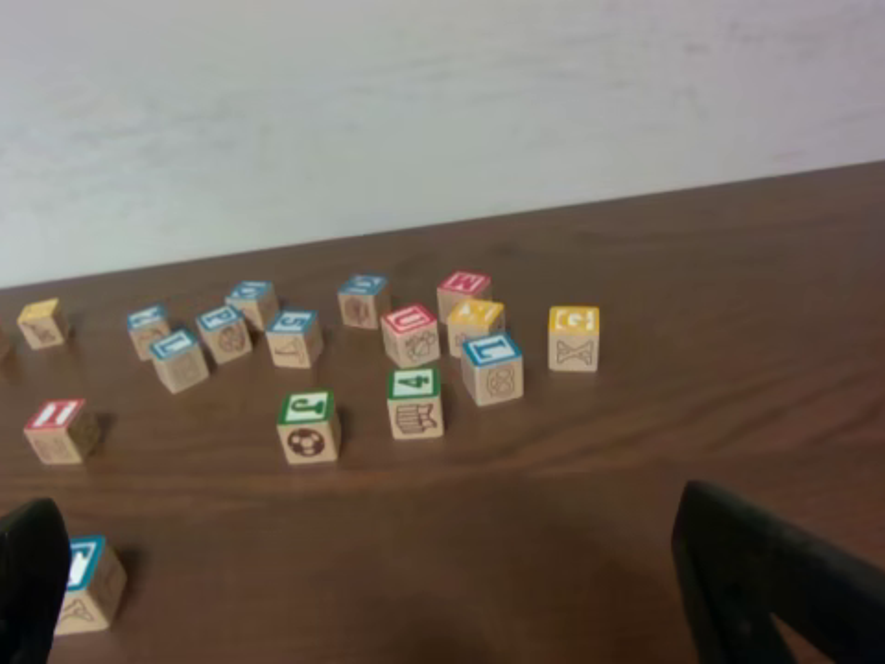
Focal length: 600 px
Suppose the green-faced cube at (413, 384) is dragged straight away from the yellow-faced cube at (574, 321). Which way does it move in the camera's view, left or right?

Left.

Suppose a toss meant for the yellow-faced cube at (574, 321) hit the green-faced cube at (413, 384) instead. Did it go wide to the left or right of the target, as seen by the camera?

Left.

